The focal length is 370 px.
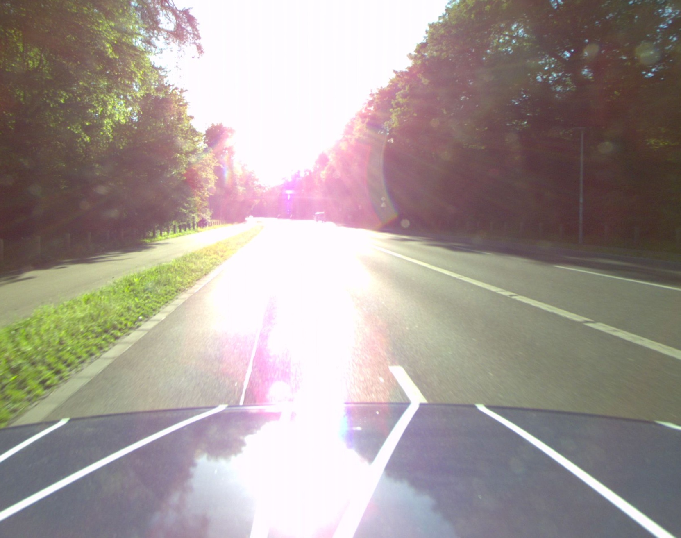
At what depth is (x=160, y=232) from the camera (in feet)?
82.5

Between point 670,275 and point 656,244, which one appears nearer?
point 670,275

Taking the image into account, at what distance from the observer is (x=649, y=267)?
11.5m

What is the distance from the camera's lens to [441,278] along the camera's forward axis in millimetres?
9906

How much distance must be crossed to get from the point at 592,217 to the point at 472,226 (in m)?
12.4

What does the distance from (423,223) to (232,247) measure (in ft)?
111

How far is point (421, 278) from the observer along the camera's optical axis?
9.90m

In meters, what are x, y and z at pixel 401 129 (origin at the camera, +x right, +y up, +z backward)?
(4.89, 11.65, -30.72)

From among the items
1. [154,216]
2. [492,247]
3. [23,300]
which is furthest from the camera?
[154,216]

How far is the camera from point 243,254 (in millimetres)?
15774

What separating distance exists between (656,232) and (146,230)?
25.3m

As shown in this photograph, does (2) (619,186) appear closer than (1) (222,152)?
Yes

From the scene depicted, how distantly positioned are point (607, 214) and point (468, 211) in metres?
12.4

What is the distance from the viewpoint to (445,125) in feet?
86.1

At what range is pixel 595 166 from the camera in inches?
833

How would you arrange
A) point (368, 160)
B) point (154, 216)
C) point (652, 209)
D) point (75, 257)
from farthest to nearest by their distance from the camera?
point (368, 160), point (154, 216), point (652, 209), point (75, 257)

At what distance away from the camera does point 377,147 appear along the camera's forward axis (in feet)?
137

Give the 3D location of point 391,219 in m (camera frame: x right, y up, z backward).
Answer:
(7.21, 7.69, -57.89)

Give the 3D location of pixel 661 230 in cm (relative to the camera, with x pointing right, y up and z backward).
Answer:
(1355, 182, -1809)

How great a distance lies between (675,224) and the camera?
672 inches

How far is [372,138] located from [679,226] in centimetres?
3490

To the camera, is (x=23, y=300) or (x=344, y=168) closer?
(x=23, y=300)

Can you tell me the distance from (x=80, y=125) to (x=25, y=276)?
525 cm
